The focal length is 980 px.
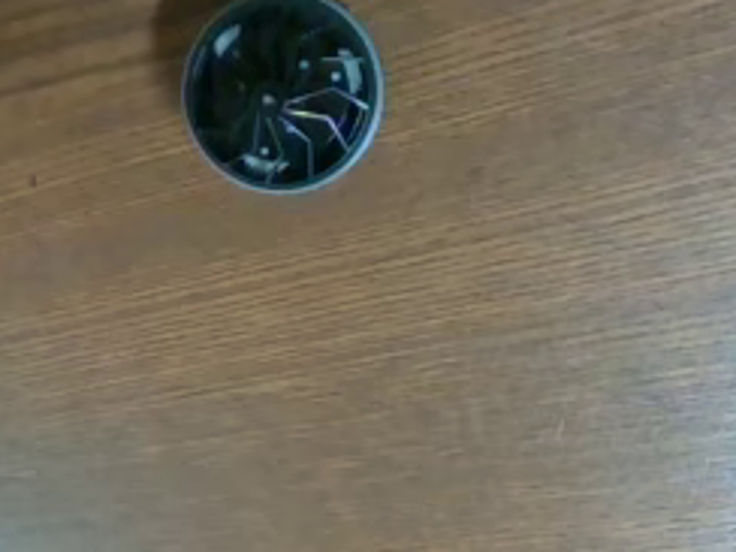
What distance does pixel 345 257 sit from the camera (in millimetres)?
291

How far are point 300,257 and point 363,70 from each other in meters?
0.063

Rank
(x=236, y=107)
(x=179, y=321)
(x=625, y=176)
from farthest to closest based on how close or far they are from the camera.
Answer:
(x=179, y=321) → (x=625, y=176) → (x=236, y=107)

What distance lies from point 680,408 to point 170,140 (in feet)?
0.534

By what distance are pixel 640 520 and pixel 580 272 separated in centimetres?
7.6

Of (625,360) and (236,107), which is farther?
(625,360)

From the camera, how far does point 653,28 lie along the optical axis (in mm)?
267

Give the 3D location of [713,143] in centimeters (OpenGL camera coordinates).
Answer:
(8.7, 3.4, -27.4)

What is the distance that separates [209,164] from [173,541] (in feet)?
0.421

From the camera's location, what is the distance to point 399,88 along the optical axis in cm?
27.6

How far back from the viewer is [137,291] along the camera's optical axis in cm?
29.9

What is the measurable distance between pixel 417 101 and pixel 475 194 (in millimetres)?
30

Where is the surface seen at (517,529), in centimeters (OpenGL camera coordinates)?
(4.3, -7.6, -30.9)

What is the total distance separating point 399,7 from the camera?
0.887 ft

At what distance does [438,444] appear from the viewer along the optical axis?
30.3 centimetres

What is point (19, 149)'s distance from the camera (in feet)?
0.952

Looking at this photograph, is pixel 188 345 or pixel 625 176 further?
pixel 188 345

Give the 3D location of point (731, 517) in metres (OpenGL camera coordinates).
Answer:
(0.100, -0.068, -0.301)

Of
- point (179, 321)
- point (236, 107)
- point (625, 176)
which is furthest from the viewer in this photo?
point (179, 321)

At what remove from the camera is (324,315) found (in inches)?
11.64

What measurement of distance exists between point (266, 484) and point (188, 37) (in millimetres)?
141

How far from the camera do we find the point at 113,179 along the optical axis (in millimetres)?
290

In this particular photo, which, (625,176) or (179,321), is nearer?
(625,176)
